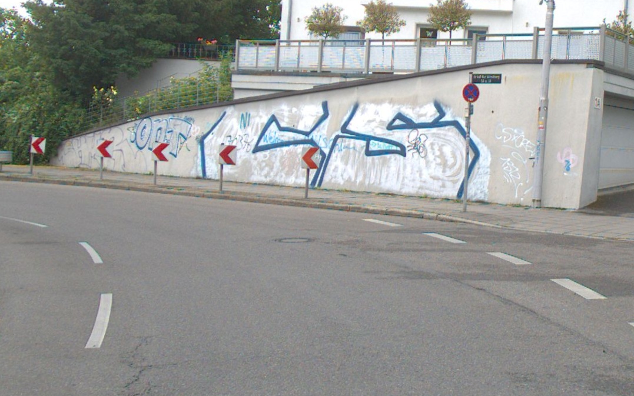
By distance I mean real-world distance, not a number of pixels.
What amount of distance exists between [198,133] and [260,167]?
11.1 feet

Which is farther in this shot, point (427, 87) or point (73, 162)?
point (73, 162)

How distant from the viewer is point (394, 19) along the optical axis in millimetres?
28558

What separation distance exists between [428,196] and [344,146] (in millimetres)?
3400

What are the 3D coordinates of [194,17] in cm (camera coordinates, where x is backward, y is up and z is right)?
(-3882, 694, -489)

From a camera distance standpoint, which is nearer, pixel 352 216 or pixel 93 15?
pixel 352 216

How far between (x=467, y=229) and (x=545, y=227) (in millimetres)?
1715

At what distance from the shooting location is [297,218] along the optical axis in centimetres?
2048

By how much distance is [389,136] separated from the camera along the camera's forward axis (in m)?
26.2

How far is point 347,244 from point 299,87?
14561 mm

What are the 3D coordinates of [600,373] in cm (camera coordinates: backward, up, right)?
(-666, -120, 202)

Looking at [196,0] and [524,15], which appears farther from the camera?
[196,0]

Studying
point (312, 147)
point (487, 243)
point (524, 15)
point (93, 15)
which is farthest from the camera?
point (93, 15)

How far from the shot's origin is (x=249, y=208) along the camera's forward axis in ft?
74.8

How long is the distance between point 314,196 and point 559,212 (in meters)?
6.76

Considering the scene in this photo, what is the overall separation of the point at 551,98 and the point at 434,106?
12.9 feet

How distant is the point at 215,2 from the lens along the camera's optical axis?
3941 cm

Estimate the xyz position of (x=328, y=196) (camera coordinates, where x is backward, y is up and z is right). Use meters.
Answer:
(-25.23, 0.03, 0.32)

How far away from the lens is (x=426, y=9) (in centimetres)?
3217

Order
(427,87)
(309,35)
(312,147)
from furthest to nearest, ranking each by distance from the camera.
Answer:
1. (309,35)
2. (312,147)
3. (427,87)

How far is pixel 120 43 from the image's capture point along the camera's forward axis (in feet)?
123

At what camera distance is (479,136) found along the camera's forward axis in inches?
946

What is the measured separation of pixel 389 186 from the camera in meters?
26.0
